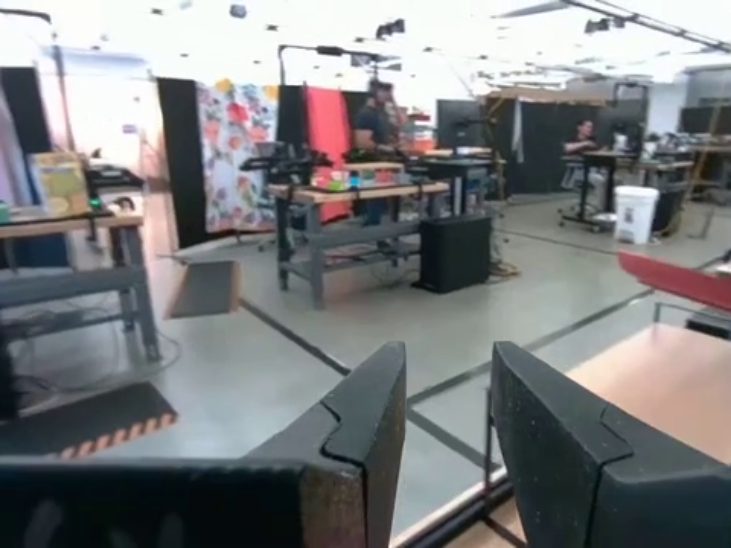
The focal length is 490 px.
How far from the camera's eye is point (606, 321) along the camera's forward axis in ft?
10.754

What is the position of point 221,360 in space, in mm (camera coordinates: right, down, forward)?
(-837, 506, 2978)

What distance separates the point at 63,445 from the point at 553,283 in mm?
3487

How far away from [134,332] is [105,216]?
35.73 inches

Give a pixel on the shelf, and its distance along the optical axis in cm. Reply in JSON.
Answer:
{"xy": [689, 387], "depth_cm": 53.6}

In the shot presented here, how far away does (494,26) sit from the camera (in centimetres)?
538.3

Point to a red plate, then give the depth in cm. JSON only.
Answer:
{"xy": [681, 282], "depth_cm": 54.1}

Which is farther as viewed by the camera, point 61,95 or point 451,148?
point 451,148

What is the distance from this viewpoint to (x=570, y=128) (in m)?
5.630

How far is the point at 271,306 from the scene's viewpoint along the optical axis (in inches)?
149.11

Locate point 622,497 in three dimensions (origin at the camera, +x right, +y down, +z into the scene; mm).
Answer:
(29, 25, 52)

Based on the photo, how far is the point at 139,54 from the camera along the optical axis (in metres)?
4.801

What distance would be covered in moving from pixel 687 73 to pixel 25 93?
6138 millimetres

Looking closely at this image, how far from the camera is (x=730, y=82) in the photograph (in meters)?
4.804

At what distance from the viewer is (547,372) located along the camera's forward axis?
84 millimetres

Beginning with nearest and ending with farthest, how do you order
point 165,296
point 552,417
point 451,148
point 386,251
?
point 552,417, point 165,296, point 386,251, point 451,148

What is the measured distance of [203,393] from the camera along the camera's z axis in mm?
2617

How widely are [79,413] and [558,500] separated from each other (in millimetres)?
2852

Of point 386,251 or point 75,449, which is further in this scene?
point 386,251
